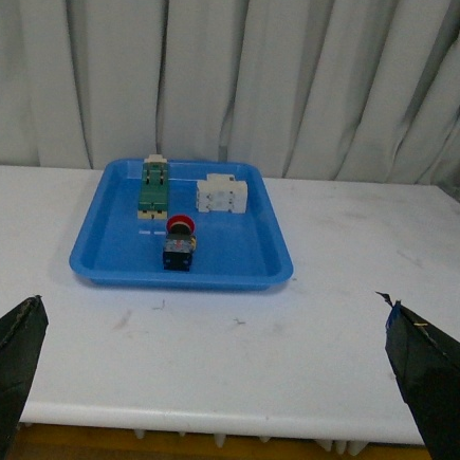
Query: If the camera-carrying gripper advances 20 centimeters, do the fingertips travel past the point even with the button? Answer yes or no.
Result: No
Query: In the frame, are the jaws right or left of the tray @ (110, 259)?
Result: Right
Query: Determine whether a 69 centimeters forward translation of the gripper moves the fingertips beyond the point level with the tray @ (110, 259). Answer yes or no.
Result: Yes
